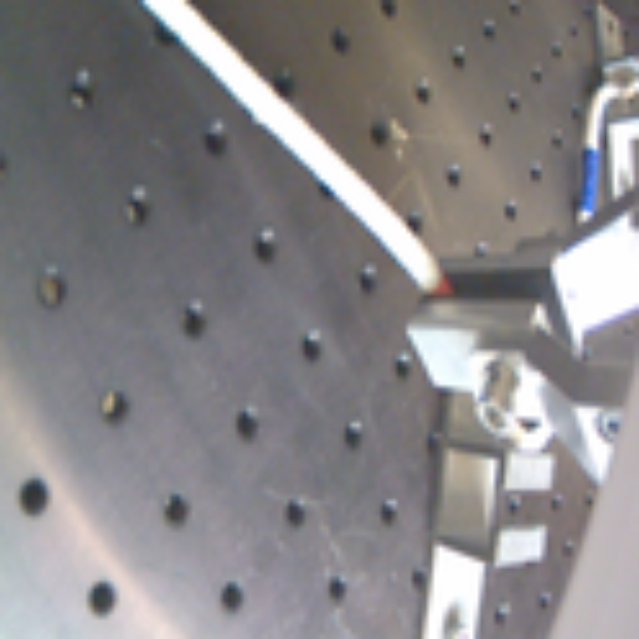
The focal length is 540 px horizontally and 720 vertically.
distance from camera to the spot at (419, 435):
17.4 centimeters.
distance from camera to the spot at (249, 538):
13.8 centimeters.
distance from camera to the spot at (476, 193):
19.2 centimeters.
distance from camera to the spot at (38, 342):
10.9 centimeters.
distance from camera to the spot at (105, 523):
11.6 centimeters.
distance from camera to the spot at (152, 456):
12.3 centimeters.
